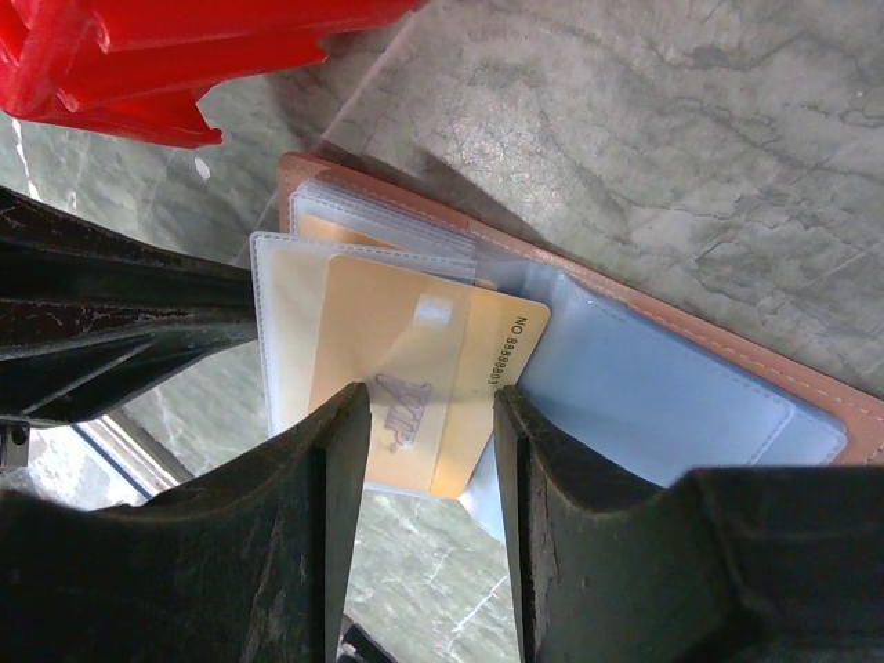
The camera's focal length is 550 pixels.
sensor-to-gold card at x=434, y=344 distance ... 137 millimetres.
